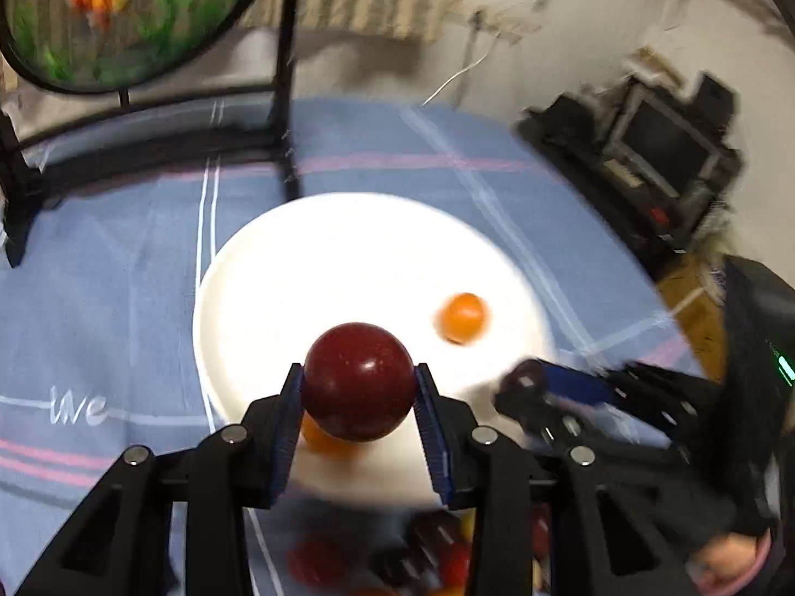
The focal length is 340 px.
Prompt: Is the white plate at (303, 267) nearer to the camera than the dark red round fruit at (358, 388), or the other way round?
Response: The dark red round fruit

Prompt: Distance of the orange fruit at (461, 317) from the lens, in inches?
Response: 9.0in

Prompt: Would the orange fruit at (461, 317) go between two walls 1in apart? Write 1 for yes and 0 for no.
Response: 0

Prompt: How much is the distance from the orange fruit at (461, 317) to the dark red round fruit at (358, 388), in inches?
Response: 5.8in

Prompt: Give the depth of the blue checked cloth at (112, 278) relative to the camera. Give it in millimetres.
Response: 234mm

